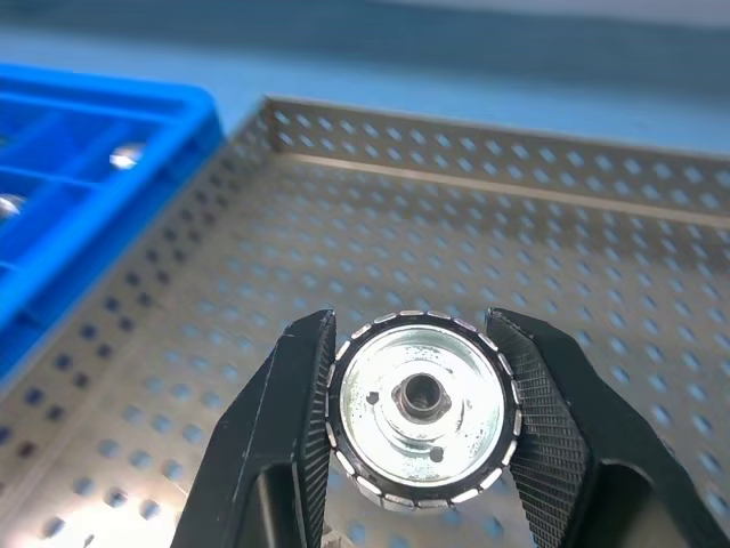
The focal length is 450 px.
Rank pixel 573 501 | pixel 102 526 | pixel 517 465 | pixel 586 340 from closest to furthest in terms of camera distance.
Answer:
pixel 573 501
pixel 517 465
pixel 102 526
pixel 586 340

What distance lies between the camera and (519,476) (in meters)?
0.083

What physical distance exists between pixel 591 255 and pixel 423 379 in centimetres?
20.5

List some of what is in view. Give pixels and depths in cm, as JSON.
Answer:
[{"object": "steel tray", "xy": [638, 284], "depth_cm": 23.4}, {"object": "metal roller", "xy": [421, 407], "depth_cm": 8.1}]

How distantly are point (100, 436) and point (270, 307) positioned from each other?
0.313 feet

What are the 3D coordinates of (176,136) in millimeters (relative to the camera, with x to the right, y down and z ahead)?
(-98, -74, 245)

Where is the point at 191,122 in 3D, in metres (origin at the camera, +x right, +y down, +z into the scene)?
(-0.093, -0.083, 0.251)

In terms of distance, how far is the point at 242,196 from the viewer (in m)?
0.292

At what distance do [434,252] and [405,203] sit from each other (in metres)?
0.043

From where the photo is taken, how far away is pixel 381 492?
76 mm

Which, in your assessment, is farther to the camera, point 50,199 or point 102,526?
point 50,199

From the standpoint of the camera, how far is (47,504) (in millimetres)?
181

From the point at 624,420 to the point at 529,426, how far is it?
0.018m

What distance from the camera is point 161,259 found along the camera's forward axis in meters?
0.240

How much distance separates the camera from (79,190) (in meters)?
0.251

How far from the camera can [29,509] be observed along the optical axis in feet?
0.587

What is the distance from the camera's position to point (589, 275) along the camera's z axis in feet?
0.786

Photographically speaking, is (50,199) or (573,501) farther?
(50,199)
